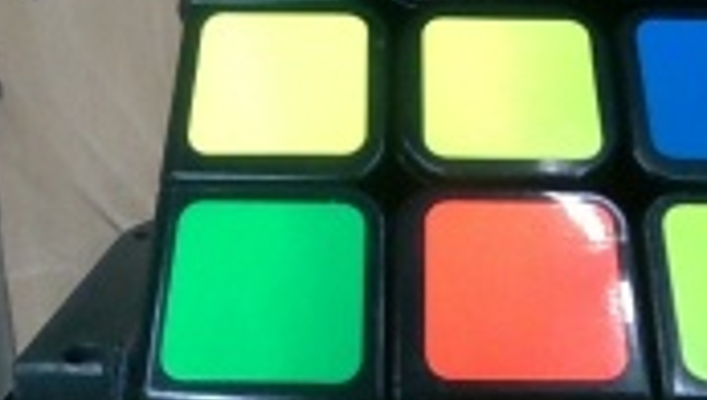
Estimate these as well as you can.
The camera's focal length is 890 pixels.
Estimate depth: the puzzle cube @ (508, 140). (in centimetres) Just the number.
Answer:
7.7
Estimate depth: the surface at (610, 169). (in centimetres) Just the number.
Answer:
7.6
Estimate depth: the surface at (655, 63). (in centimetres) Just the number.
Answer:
8.0
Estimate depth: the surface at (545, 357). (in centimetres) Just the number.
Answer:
6.8
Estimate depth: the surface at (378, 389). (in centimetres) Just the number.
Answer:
6.7
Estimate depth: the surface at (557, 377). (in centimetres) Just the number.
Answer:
6.7
